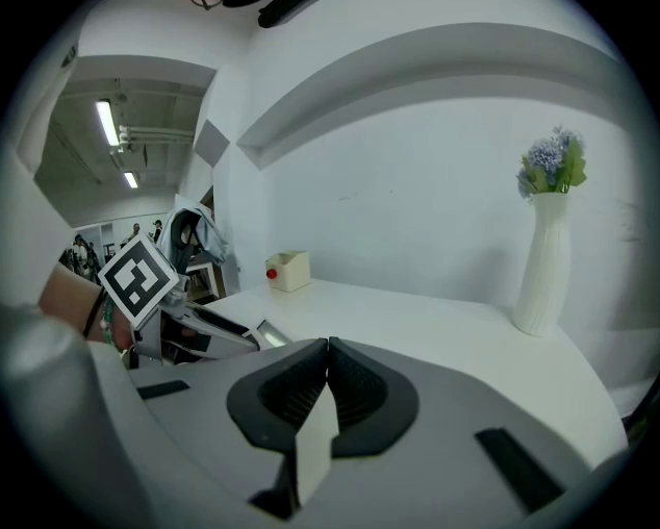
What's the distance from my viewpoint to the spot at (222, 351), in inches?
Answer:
about 5.8 in
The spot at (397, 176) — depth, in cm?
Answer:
about 42.4 cm
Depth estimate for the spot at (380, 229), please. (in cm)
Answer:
about 49.5 cm
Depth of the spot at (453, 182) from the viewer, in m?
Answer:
about 0.334 m
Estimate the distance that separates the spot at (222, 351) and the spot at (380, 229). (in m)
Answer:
about 0.501 m
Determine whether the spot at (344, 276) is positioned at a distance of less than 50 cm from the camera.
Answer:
no
